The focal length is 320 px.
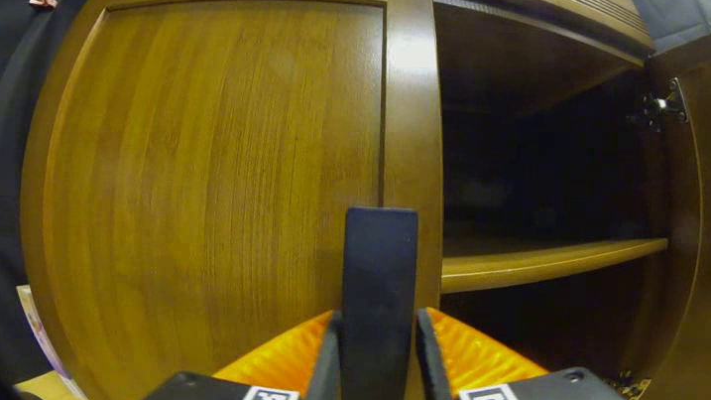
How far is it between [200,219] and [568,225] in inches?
17.38

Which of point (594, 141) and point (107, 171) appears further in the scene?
point (594, 141)

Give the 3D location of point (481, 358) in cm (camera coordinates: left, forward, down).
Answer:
(-4.2, 9.2, 6.5)

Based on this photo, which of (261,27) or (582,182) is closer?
(261,27)

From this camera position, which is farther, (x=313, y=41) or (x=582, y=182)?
(x=582, y=182)

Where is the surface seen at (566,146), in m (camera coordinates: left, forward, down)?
(-0.301, 0.374, -0.078)

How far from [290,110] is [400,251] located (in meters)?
0.098

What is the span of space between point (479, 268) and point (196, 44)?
0.249 meters

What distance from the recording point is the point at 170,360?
0.144 m

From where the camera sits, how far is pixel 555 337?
0.368 meters

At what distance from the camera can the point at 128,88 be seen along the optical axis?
14.6 centimetres

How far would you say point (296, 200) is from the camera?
0.156m

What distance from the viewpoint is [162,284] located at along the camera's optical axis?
0.479 ft

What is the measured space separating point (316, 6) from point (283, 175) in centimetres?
12.1

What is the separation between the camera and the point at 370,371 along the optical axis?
119 millimetres

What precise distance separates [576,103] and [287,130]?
399mm

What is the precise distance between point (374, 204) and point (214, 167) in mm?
85

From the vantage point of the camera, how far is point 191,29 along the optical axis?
152 millimetres

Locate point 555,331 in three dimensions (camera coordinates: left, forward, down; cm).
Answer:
(-29.2, 37.2, 23.8)

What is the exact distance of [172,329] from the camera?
0.146 metres

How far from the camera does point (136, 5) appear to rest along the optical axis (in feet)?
0.476
